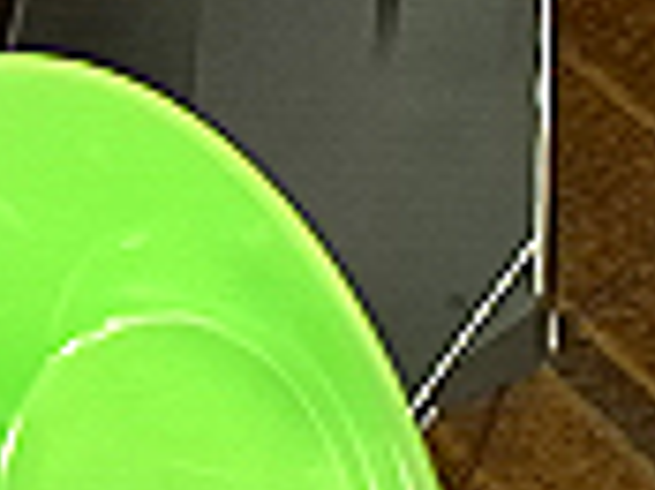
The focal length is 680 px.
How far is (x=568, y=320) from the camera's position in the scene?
0.66 metres

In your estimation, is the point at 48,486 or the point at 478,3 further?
the point at 478,3

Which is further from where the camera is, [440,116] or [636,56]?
[636,56]

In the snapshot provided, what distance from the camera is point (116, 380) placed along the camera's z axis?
0.18m

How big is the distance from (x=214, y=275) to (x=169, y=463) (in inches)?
1.99

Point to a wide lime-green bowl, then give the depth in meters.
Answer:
(41,380), 0.187 meters

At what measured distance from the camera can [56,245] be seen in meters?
0.17

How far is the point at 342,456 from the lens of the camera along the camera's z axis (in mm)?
152

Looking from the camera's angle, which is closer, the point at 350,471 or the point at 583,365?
the point at 350,471

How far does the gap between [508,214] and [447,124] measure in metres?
0.07

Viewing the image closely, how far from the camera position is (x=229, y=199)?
0.14 metres

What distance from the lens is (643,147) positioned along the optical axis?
26.13 inches

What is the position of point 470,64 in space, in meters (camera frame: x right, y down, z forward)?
(0.085, -0.108, 0.419)

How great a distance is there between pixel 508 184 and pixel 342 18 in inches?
5.93

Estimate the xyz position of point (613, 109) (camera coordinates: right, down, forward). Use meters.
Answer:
(0.270, -0.128, 0.672)

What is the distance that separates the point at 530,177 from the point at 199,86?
22.2 centimetres

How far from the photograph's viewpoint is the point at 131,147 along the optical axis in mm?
149

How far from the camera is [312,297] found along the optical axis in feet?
0.44
